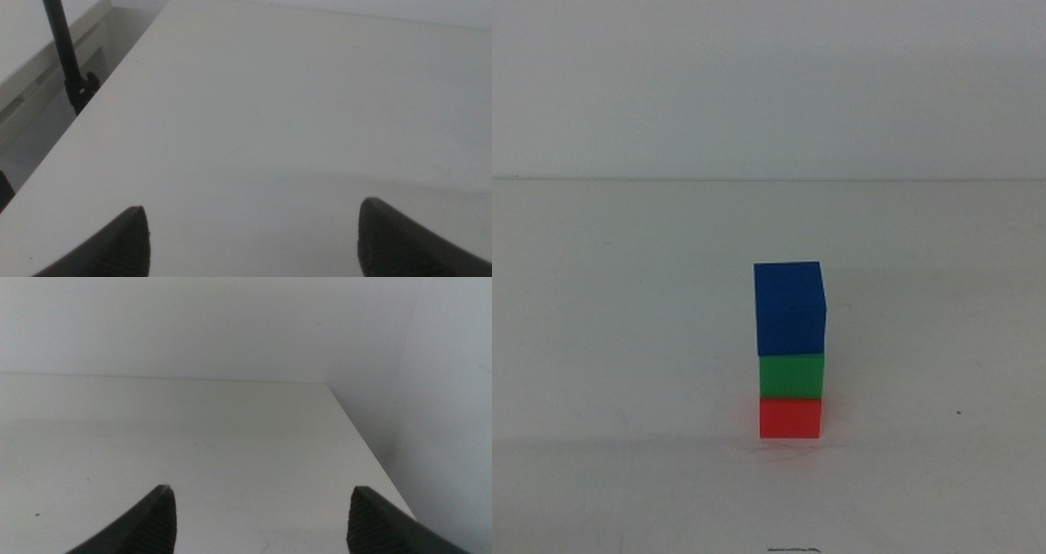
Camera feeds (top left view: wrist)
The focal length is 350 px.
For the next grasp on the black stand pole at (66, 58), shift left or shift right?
left

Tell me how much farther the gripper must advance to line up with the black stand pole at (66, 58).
roughly 13.4 inches

